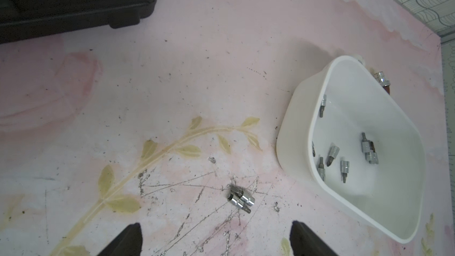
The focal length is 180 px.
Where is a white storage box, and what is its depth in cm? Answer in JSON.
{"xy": [293, 131], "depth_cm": 21.6}
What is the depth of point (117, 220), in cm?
16.9
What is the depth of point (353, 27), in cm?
35.1
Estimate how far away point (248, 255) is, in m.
0.221
